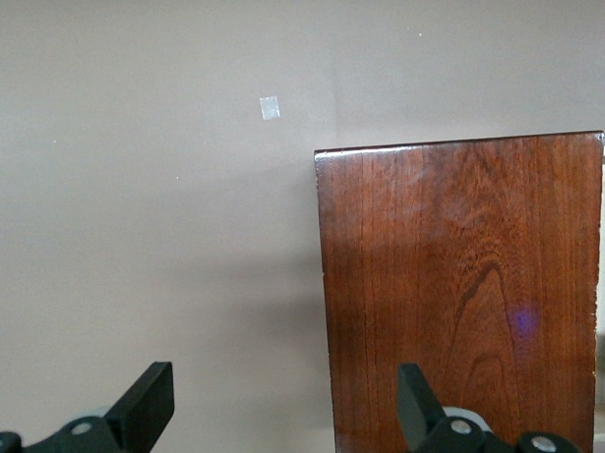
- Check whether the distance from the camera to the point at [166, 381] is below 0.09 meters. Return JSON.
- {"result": false}
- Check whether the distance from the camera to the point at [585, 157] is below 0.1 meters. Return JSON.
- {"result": false}
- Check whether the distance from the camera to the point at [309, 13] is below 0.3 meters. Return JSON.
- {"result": false}
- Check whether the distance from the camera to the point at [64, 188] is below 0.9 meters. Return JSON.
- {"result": true}
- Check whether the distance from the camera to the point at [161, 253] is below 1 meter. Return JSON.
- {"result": true}
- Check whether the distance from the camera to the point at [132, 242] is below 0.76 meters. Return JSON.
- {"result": true}
